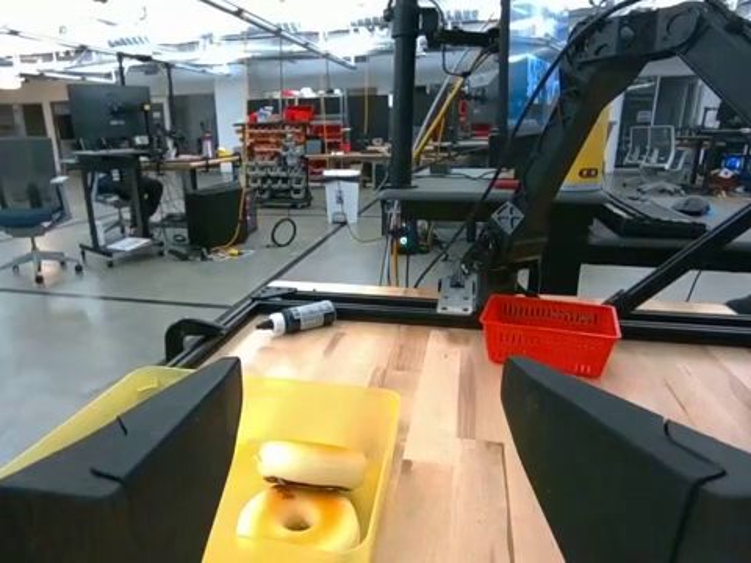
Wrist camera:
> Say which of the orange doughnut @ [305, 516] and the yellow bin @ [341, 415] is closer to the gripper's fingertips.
orange doughnut
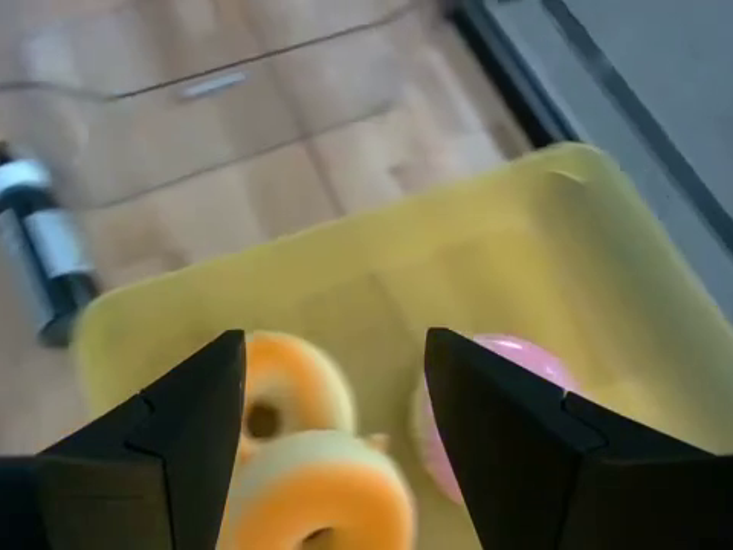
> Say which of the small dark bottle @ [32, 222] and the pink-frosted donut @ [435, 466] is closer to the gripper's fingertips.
pink-frosted donut
